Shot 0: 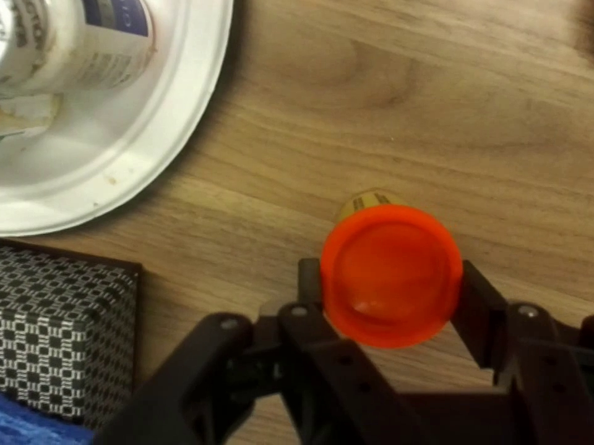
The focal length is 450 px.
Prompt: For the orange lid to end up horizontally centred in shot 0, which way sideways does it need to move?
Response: left

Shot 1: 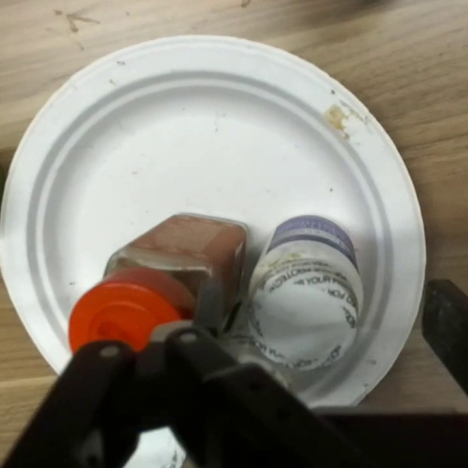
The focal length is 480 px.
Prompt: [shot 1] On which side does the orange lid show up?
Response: left

